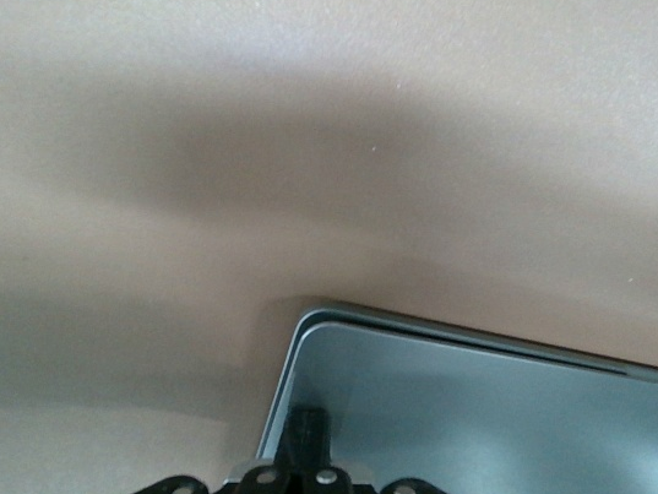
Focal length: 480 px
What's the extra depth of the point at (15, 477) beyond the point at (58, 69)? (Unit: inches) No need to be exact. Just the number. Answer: 2
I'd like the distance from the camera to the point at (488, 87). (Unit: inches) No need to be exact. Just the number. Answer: 5
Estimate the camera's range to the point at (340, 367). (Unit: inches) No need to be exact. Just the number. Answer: 6
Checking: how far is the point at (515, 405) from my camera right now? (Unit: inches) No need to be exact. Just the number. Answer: 7
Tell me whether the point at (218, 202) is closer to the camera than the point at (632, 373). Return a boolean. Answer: True
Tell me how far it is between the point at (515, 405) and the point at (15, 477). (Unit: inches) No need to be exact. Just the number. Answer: 7
